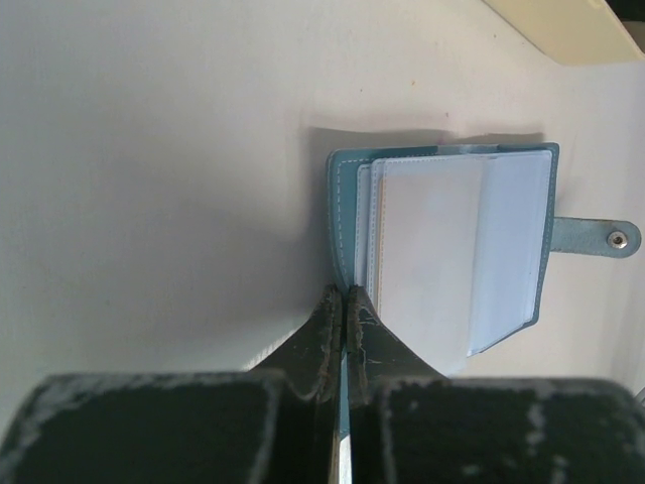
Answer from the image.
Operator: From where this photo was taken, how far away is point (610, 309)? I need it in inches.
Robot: 13.8 inches
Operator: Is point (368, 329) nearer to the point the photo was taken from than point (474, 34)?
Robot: yes
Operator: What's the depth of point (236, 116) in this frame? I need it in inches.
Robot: 4.7 inches
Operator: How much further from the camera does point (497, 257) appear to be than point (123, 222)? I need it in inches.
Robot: 3.9 inches
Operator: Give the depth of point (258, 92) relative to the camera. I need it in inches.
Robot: 4.8 inches
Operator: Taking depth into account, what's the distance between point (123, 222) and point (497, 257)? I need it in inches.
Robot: 6.5 inches
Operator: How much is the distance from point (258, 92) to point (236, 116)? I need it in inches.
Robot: 0.4 inches
